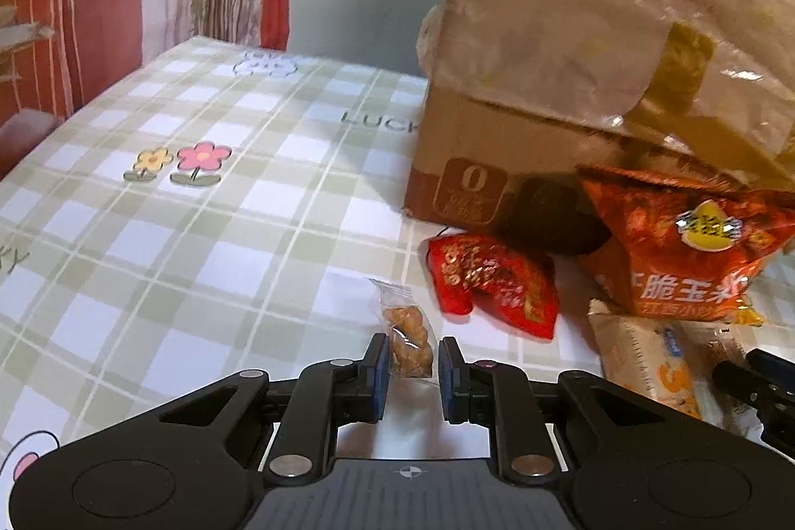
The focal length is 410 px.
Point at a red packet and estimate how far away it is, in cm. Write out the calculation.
Pixel: (496, 283)
Endpoints: (426, 263), (557, 299)
Size in the image = sqrt((557 - 426)^2 + (299 - 263)^2) = 136 px
Physical size: about 7.6 cm
Distance = focal length * physical size / size in the image = 410 * 7.6 / 136 = 22.9 cm
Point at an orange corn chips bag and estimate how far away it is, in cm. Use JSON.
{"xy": [694, 250], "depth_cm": 15.4}
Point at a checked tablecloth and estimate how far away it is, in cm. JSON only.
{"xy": [200, 233], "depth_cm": 21.1}
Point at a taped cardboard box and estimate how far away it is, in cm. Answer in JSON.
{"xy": [584, 41], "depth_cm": 15.7}
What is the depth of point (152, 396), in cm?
14.3
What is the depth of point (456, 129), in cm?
20.1
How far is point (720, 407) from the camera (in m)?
0.181
